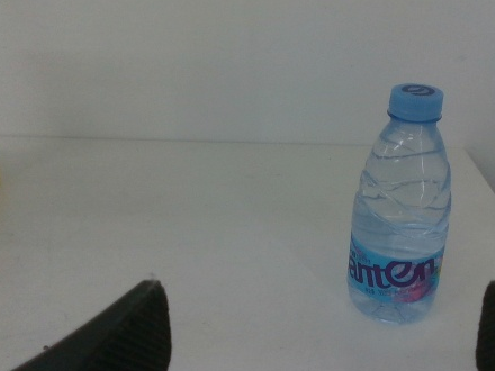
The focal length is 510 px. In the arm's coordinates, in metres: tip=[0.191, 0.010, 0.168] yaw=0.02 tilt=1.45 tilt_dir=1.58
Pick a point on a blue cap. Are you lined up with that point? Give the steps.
Blue cap: pixel (416, 99)
Where the gripper would land if lowered vertically: below the image
Error right in the image ≈ 0.063 m
Error up in the image ≈ 0.200 m
Image right, in the arm's axes = (cos(yaw), sin(yaw)) = (cos(0.02), sin(0.02)) = (1.000, 0.020)
Image up, in the arm's axes = (-sin(yaw), cos(yaw)) = (-0.020, 1.000)
Move = error right × image right + error up × image up = 0.063 × (1.000, 0.020) + 0.200 × (-0.020, 1.000) = (0.059, 0.201) m
Goal = tip + move = (0.191, 0.010) + (0.059, 0.201) = (0.250, 0.211) m
Distance to move = √(0.059² + 0.201²) = 0.209 m
Lined up (within 0.02 m)? 0.209 ≥ 0.02, so no
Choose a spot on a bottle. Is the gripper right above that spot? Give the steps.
Bottle: pixel (402, 201)
Where the gripper would land if lowered vertically: below the image
Error right in the image ≈ 0.063 m
Error up in the image ≈ 0.192 m
Image right, in the arm's axes = (cos(yaw), sin(yaw)) = (cos(0.02), sin(0.02)) = (1.000, 0.020)
Image up, in the arm's axes = (-sin(yaw), cos(yaw)) = (-0.020, 1.000)
Move = error right × image right + error up × image up = 0.063 × (1.000, 0.020) + 0.192 × (-0.020, 1.000) = (0.059, 0.193) m
Goal = tip + move = (0.191, 0.010) + (0.059, 0.193) = (0.250, 0.203) m
Distance to move = √(0.059² + 0.193²) = 0.202 m
Lined up (within 0.02 m)? 0.202 ≥ 0.02, so no
